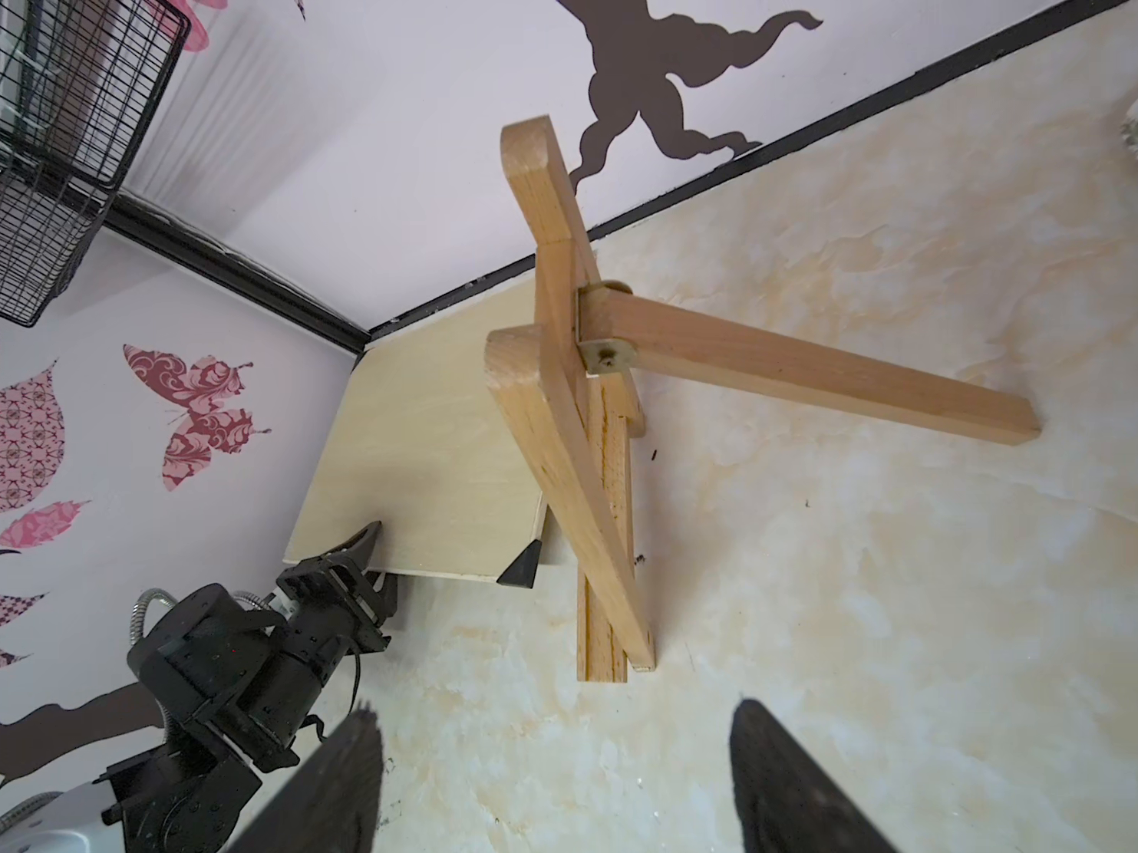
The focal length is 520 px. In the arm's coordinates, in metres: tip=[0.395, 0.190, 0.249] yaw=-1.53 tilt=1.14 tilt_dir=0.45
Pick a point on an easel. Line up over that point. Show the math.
Easel: pixel (606, 337)
Spot straight below the gripper: (875, 756)
Offset right in the image ≈ 0.000 m
Offset up in the image ≈ 0.104 m
Image right, in the arm's axes = (cos(yaw), sin(yaw)) = (cos(-1.53), sin(-1.53)) = (0.041, -0.999)
Image up, in the arm's axes = (-sin(yaw), cos(yaw)) = (0.999, 0.041)
Move = offset right × image right + offset up × image up = 0.000 × (0.041, -0.999) + 0.104 × (0.999, 0.041) = (0.104, 0.004) m
Target = tip + move = (0.395, 0.190) + (0.104, 0.004) = (0.499, 0.194) m
Length of the move = √(0.104² + 0.004²) = 0.104 m
Lined up to begin with (within 0.02 m)? 0.104 ≥ 0.02, so no
